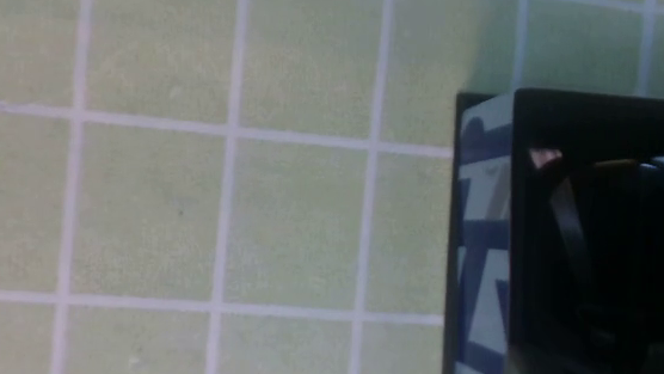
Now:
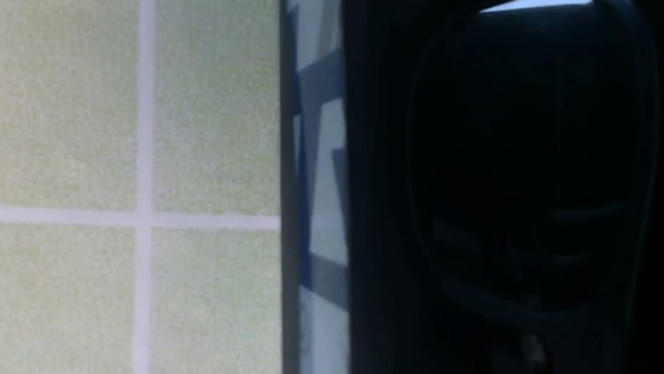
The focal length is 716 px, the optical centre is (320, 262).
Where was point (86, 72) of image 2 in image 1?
[330, 221]
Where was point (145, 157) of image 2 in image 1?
[361, 275]
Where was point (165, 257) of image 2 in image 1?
[369, 342]
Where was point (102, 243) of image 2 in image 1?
[330, 331]
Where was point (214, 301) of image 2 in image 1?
[398, 373]
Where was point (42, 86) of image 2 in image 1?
[303, 230]
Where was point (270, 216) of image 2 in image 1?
[438, 315]
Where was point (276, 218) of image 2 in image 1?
[442, 316]
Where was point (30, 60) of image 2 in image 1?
[297, 213]
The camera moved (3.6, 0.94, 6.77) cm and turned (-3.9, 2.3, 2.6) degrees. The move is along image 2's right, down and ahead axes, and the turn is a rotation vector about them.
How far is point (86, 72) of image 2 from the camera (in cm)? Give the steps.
In image 1: (330, 221)
Lens distortion: small
Without the rotation = (330, 221) rotated by (3.9, -2.3, -2.6) degrees = (298, 172)
Shift in x = 298 - 86 = 212 px
Pixels from centre = 298 - 320 = -22 px
Depth = (focal length · move right - pixels from centre · move ahead) / shift = (716 · 3.6 - (-22) · 6.77) / 212 = (2577.6 - (-148.94)) / 212 = 2726.54 / 212 = 12.9 cm
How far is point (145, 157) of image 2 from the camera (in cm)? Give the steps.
In image 1: (361, 275)
Lens distortion: small
Without the rotation = (361, 275) rotated by (3.9, -2.3, -2.6) degrees = (332, 225)
Shift in x = 332 - 145 = 187 px
Pixels from centre = 332 - 320 = 12 px
Depth = (focal length · move right - pixels from centre · move ahead) / shift = (716 · 3.6 - 12 · 6.77) / 187 = (2577.6 - 81.24) / 187 = 2496.36 / 187 = 13.3 cm
